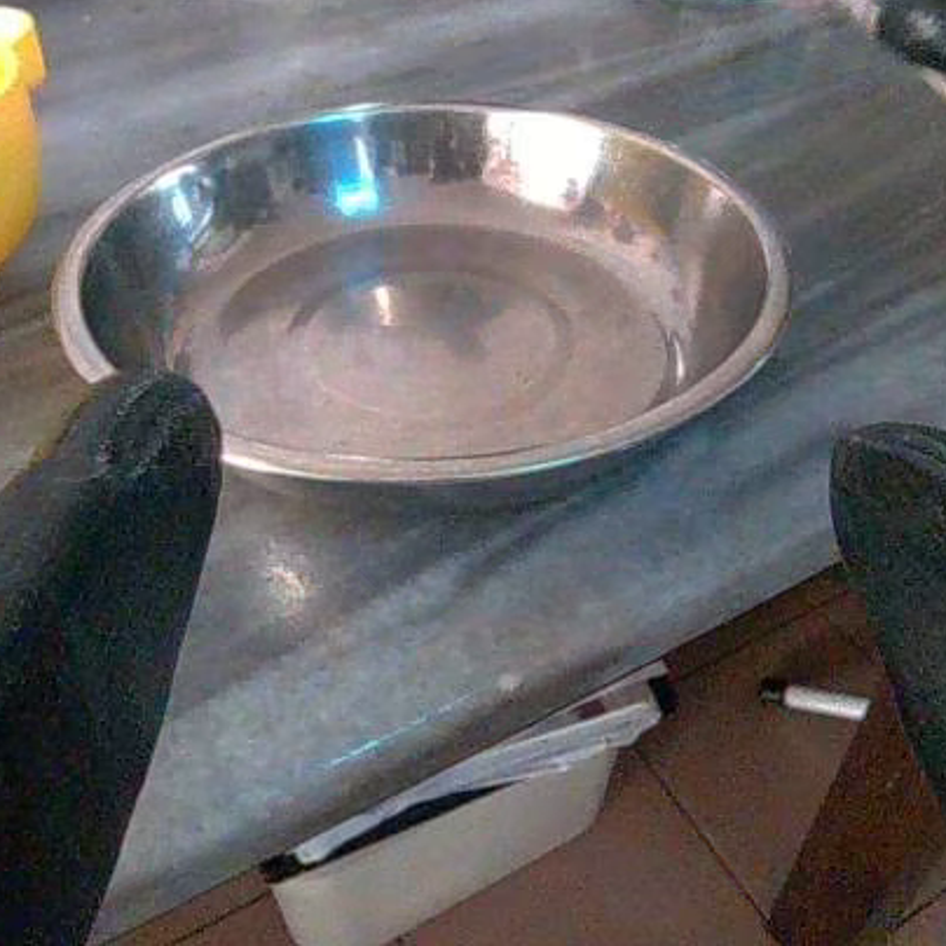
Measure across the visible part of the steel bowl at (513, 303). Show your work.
Physical span ≈ 15.2 cm
Opposite edges: (57, 273), (782, 321)
Span in pixels = √((782 − 57)² + (321 − 273)²) = 727 px
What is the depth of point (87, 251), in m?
0.208
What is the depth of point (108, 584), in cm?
7.2
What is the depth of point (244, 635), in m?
0.164
